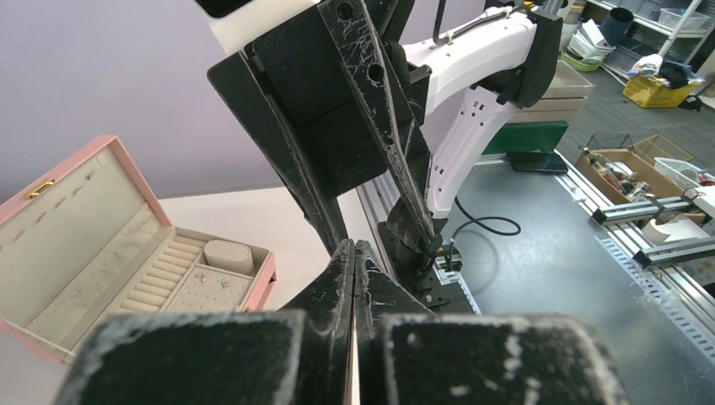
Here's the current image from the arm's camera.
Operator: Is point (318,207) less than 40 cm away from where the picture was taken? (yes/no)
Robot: yes
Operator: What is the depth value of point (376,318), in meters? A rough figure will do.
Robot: about 0.07 m
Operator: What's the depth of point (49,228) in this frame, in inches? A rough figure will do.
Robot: about 16 in
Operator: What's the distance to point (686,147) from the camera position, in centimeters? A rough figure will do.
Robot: about 271 cm
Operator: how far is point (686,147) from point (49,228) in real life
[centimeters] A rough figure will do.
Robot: about 367 cm
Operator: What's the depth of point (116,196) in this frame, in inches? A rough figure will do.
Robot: about 20 in
